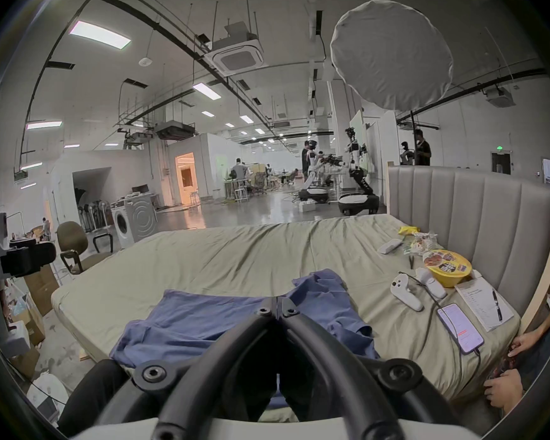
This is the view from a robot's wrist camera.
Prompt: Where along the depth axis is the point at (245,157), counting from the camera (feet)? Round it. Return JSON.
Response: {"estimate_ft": 24}

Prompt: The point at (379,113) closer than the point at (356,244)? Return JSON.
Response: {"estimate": false}

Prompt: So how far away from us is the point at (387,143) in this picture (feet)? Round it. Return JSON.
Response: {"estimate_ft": 8}

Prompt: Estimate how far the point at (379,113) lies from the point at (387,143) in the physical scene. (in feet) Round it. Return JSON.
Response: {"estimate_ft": 14}

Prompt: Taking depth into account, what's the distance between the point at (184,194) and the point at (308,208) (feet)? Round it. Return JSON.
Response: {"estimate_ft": 19}

